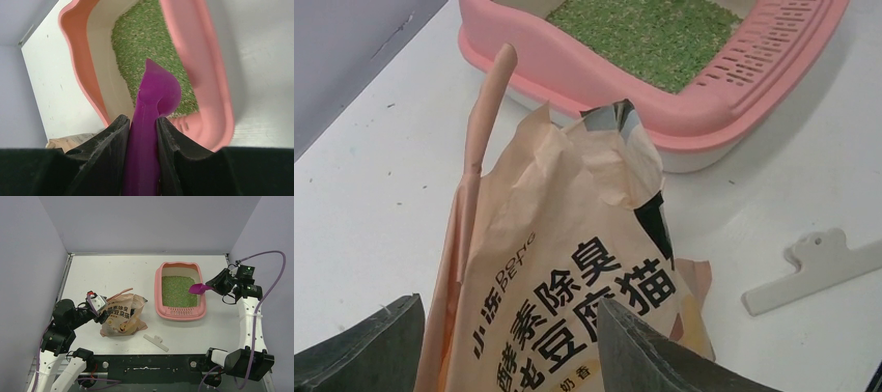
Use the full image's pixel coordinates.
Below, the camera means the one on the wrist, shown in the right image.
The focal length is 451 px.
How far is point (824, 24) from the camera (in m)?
0.395
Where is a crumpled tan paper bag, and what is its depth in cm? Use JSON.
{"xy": [566, 238], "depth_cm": 21.8}
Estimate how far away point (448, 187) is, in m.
0.541
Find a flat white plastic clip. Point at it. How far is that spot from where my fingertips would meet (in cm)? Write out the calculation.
Where the fingertips would meet: pixel (511, 305), depth ≈ 14.9 cm
Flat white plastic clip: pixel (830, 269), depth ≈ 38.0 cm
Ahead = object depth − fingertip depth = 38.0 − 14.9 = 23.1 cm
Right of the fingertips ≈ 26.5 cm
Down from the fingertips ≈ -0.3 cm
Total distance = √(ahead² + right² + down²) = √(23.1² + 26.5² + (-0.3)²) = 35.2 cm
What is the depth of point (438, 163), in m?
0.563
